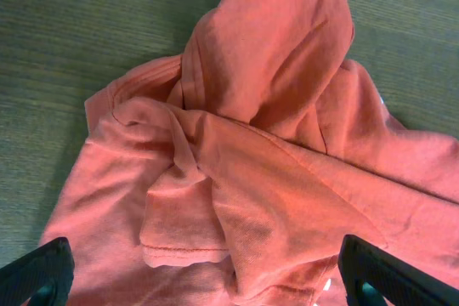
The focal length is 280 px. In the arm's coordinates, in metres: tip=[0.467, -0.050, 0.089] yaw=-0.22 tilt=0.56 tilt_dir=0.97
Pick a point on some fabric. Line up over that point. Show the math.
Fabric: at (250, 160)
Spot straight below the gripper: (178, 216)
Error right in the picture ≈ 0.040 m
Error up in the picture ≈ 0.035 m
Picture right, in the arm's axes = (cos(yaw), sin(yaw)) = (cos(-0.22), sin(-0.22)) = (0.976, -0.218)
Picture up, in the arm's axes = (-sin(yaw), cos(yaw)) = (0.218, 0.976)
Move = error right × picture right + error up × picture up = 0.040 × (0.976, -0.218) + 0.035 × (0.218, 0.976) = (0.047, 0.025) m
Target = tip + move = (0.467, -0.050) + (0.047, 0.025) = (0.514, -0.025) m
Length of the move = √(0.047² + 0.025²) = 0.053 m
Lined up before the move (within 0.02 m)? 0.053 ≥ 0.02, so no
